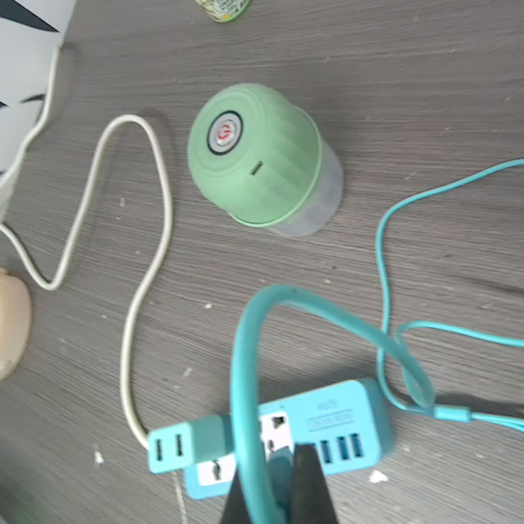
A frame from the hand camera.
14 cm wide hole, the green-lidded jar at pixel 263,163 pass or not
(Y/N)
Y

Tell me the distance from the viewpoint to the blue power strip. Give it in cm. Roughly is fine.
28 cm

